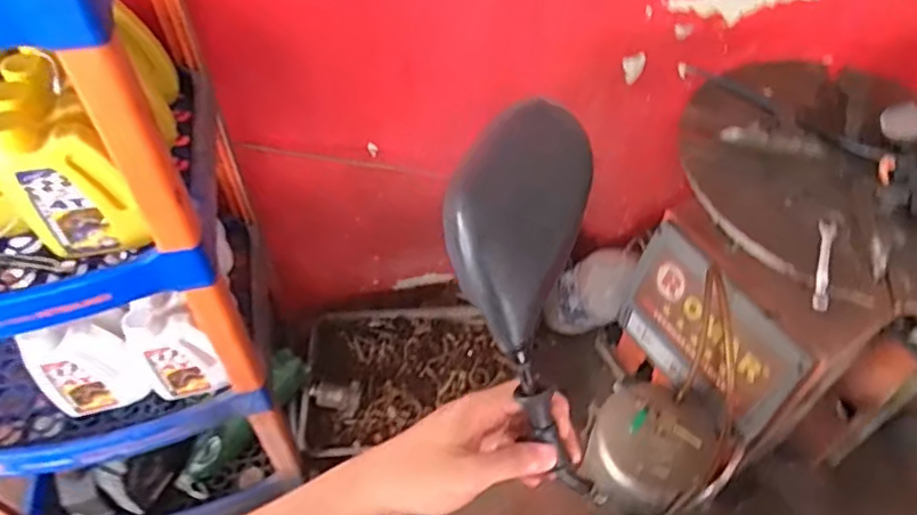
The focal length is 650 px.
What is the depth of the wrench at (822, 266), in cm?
86.5
